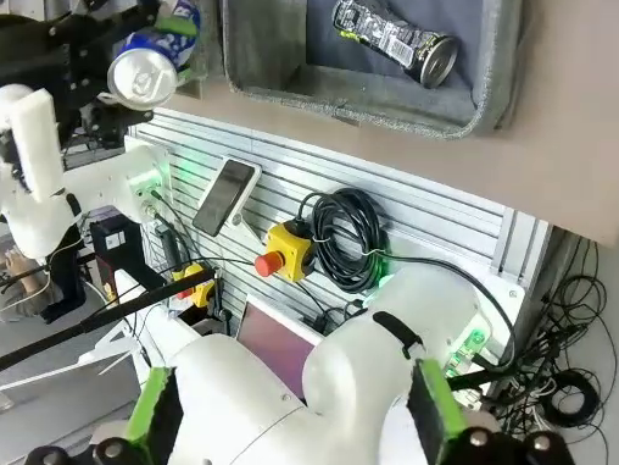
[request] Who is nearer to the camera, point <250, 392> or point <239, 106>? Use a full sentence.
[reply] Comparing point <250, 392> with point <239, 106>, the nearer to the camera is point <250, 392>.
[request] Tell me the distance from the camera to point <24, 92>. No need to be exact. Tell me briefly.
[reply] The camera's distance to point <24, 92> comes out to 23 centimeters.
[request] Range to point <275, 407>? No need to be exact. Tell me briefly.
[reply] Point <275, 407> has a depth from the camera of 38 centimeters.
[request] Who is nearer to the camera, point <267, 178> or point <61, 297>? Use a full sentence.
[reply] Looking at point <267, 178> and point <61, 297>, the camera sits closer to point <267, 178>.
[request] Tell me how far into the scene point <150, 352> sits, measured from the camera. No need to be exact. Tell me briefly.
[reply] Point <150, 352> sits 119 centimeters from the camera.
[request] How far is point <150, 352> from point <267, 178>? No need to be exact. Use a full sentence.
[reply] Measured point to point, point <150, 352> and point <267, 178> are 71 centimeters apart.
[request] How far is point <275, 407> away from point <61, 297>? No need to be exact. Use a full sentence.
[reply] The segment joining point <275, 407> and point <61, 297> has a length of 292 centimeters.
